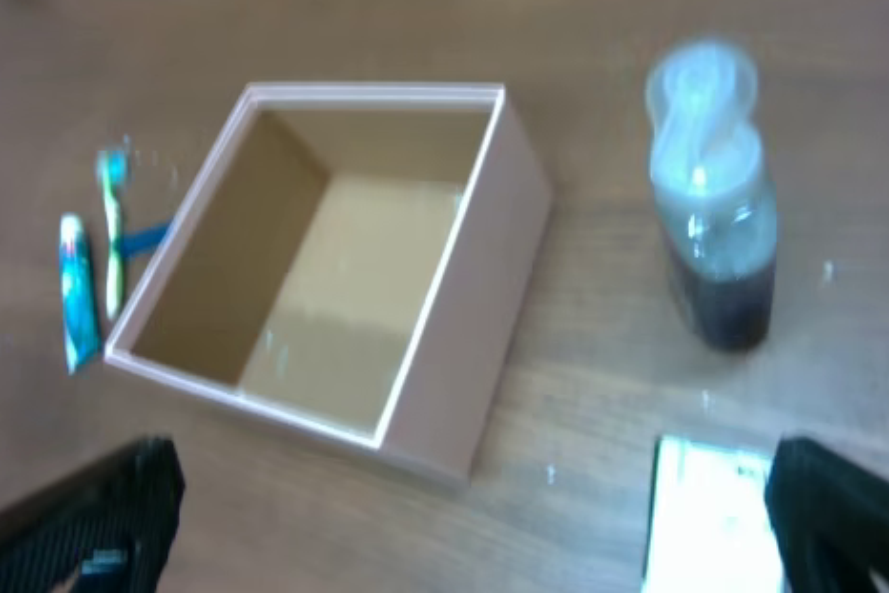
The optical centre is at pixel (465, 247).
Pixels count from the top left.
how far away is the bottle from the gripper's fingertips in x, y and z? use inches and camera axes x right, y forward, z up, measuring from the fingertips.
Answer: (3.5, 4.9, 2.0)
